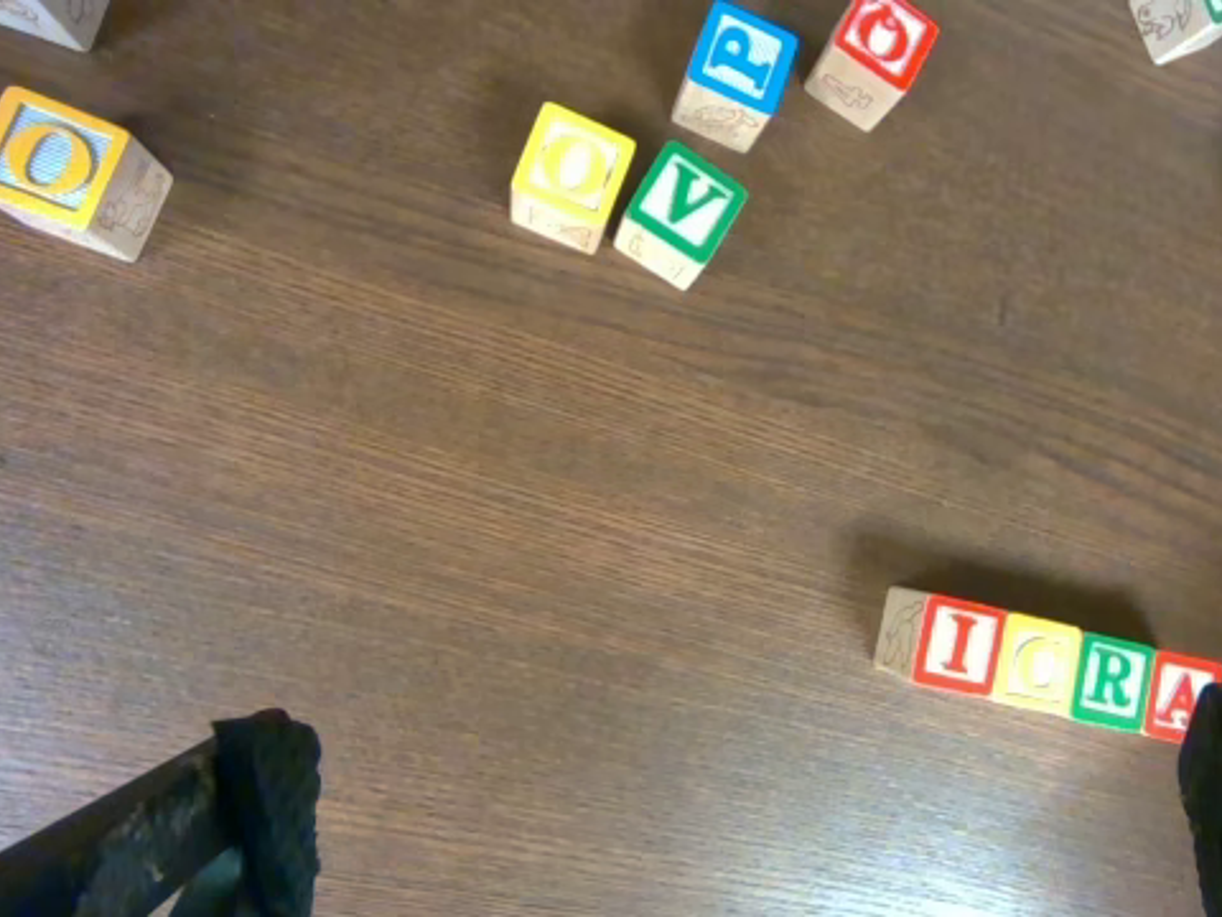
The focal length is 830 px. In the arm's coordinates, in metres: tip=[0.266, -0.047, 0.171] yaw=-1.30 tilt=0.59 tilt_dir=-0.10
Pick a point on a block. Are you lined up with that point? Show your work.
Block: pixel (57, 166)
Where the gripper would land: (586, 611)
Offset right in the image ≈ -0.145 m
Offset up in the image ≈ 0.120 m
Image right, in the arm's axes = (cos(yaw), sin(yaw)) = (cos(-1.30), sin(-1.30)) = (0.267, -0.964)
Image up, in the arm's axes = (-sin(yaw), cos(yaw)) = (0.964, 0.267)
Move = offset right × image right + offset up × image up = -0.145 × (0.267, -0.964) + 0.120 × (0.964, 0.267) = (0.077, 0.172) m
New position = tip + move = (0.266, -0.047) + (0.077, 0.172) = (0.343, 0.125) m
Length of the move = √(0.077² + 0.172²) = 0.188 m
Lined up (within 0.02 m)? 0.188 ≥ 0.02, so no
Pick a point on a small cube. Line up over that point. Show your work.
Small cube: pixel (731, 92)
Where the gripper would land: (586, 611)
Offset right in the image ≈ 0.038 m
Offset up in the image ≈ 0.166 m
Image right, in the arm's axes = (cos(yaw), sin(yaw)) = (cos(-1.30), sin(-1.30)) = (0.267, -0.964)
Image up, in the arm's axes = (-sin(yaw), cos(yaw)) = (0.964, 0.267)
Move = offset right × image right + offset up × image up = 0.038 × (0.267, -0.964) + 0.166 × (0.964, 0.267) = (0.170, 0.008) m
New position = tip + move = (0.266, -0.047) + (0.170, 0.008) = (0.436, -0.039) m
Length of the move = √(0.170² + 0.008²) = 0.170 m
Lined up before the move (within 0.02 m)? 0.170 ≥ 0.02, so no
